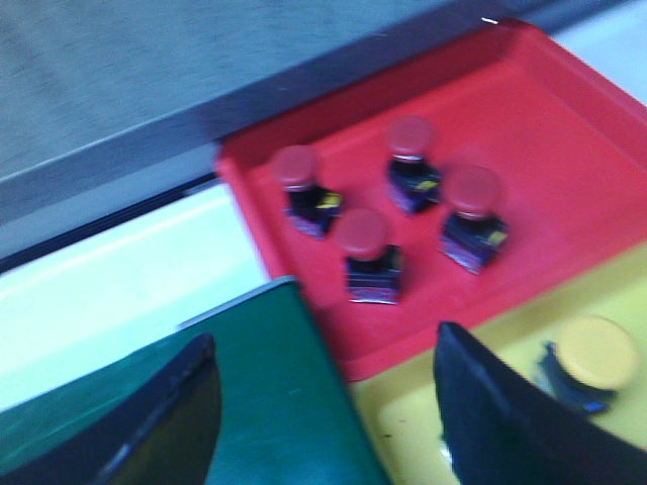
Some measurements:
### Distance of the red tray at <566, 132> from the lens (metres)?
approximately 0.428m

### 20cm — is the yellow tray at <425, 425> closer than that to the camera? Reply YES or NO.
NO

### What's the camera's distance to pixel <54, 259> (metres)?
approximately 0.445m

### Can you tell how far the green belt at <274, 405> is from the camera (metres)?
approximately 0.272m

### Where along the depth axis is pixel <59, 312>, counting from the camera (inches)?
approximately 16.2in

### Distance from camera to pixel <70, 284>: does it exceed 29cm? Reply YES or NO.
YES

